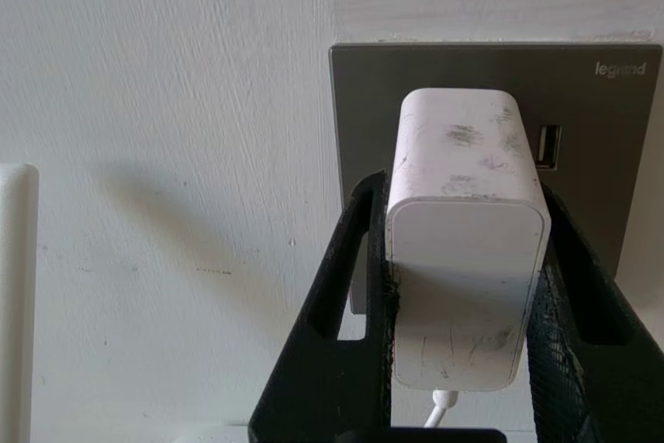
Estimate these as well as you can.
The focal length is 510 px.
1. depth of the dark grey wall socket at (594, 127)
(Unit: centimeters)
13 centimeters.
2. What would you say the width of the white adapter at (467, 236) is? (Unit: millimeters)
29 millimeters.
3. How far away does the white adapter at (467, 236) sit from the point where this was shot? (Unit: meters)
0.09 meters.
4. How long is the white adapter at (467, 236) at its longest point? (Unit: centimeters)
7 centimeters.
